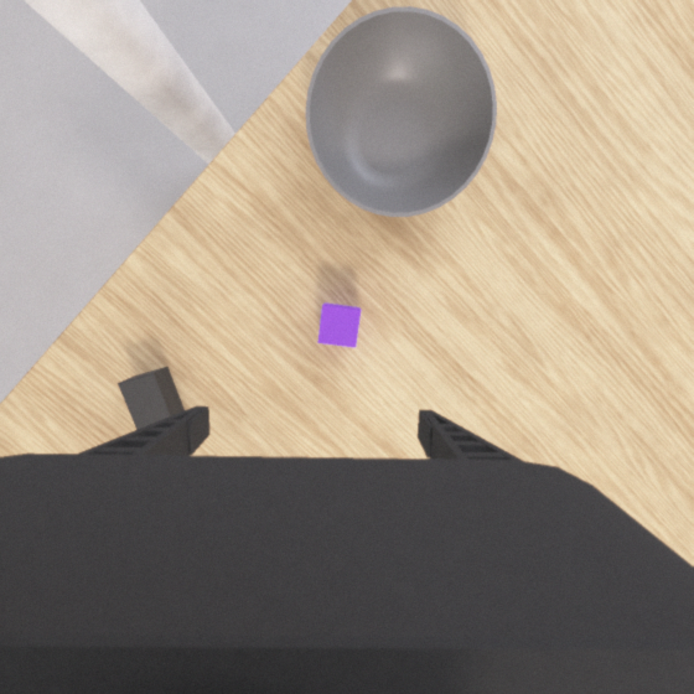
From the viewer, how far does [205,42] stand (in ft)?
2.868

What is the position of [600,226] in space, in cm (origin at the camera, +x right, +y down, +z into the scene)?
(22.4, -10.7, 31.2)

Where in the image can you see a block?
(151, 397)

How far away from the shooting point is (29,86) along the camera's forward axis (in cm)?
88.8

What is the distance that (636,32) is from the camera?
0.940 ft

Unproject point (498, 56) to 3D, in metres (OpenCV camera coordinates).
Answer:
(0.124, -0.237, 0.289)

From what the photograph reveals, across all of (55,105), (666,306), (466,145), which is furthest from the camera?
(55,105)

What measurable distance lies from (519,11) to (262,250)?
11.13 inches

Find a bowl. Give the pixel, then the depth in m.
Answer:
(400,112), 0.291 m

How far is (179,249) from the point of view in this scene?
31.3 centimetres

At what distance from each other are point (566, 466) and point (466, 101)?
34.3 cm

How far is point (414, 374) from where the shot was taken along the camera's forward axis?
33.5cm

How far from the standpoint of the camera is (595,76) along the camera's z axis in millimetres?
292

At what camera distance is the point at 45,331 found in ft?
3.266

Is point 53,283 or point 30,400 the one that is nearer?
point 30,400

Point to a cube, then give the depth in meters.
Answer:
[338,325], 0.294 meters

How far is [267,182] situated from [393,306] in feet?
0.504

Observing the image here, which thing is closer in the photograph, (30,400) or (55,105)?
(30,400)

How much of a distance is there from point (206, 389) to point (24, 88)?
43.82 inches

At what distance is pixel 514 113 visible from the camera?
29.6 cm
